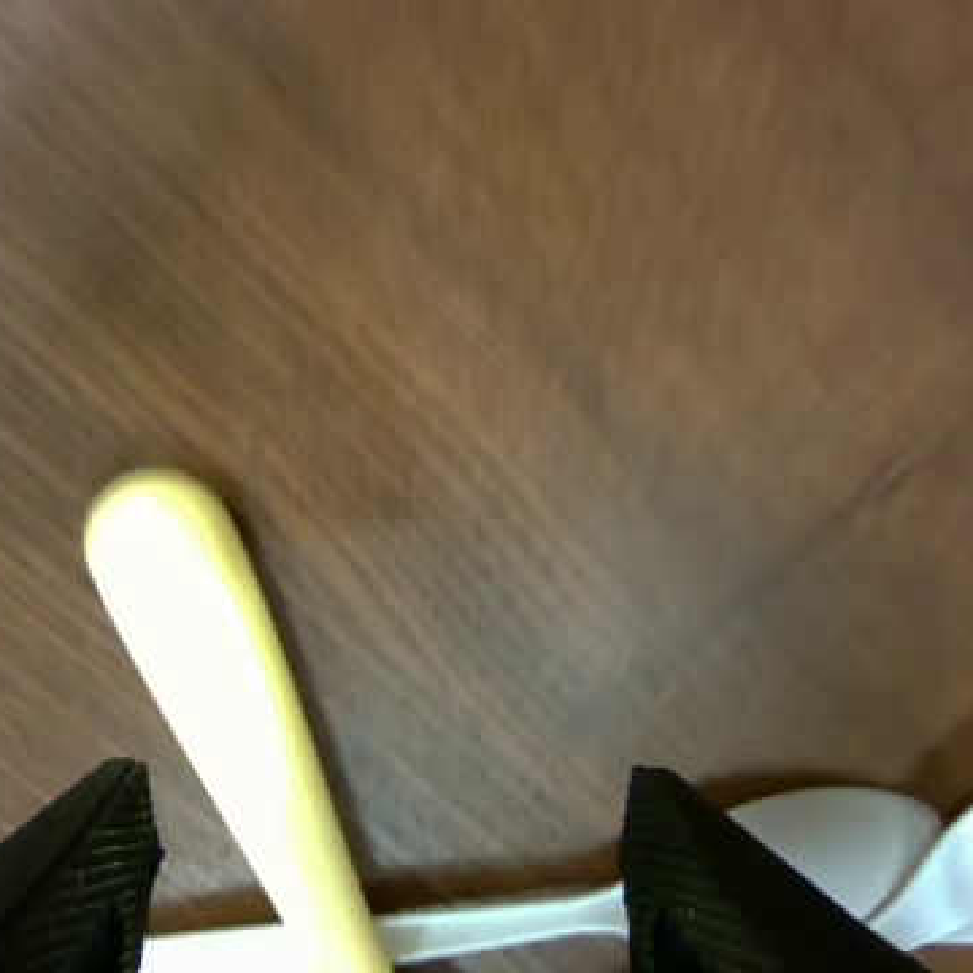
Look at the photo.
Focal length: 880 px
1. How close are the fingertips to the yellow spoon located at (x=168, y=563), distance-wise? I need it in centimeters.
5.3
